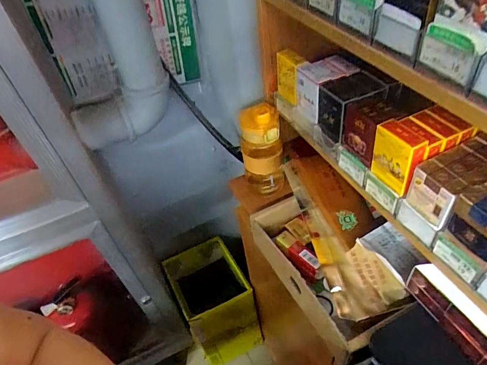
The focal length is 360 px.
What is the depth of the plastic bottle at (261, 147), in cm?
69.0
